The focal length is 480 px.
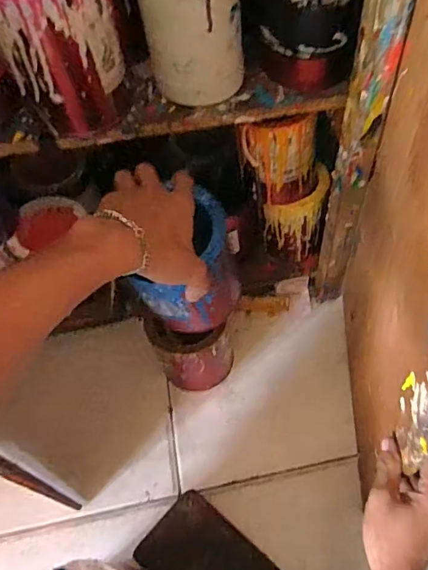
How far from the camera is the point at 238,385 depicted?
2.408 ft

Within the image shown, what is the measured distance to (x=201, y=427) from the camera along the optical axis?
0.703 metres

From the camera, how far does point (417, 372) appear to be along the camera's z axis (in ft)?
1.268

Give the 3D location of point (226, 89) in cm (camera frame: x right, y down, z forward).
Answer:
(1.8, -21.2, 53.4)

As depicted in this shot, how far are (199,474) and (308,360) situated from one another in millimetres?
238

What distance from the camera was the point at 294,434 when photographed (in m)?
0.683

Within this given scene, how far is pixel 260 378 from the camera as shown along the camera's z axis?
73.8 cm

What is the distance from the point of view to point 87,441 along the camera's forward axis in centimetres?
80.8

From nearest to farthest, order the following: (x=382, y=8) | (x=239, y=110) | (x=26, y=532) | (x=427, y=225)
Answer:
(x=427, y=225) → (x=382, y=8) → (x=239, y=110) → (x=26, y=532)

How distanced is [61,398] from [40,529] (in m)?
0.213

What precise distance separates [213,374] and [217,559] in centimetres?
24.2

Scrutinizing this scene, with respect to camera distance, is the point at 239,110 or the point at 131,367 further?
the point at 131,367

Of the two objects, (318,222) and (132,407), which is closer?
(318,222)

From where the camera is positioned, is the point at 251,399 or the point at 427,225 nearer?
the point at 427,225

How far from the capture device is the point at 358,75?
472 mm

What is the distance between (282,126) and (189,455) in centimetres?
46.1

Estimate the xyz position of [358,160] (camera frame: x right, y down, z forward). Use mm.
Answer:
(172, -145, 550)

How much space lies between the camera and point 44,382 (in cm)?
81.5

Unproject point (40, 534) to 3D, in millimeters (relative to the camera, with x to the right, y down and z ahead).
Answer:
(-221, 328, 650)

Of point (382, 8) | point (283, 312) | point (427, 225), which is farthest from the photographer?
point (283, 312)

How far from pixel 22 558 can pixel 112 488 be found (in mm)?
130

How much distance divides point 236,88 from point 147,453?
501mm

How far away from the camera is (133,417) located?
804 millimetres
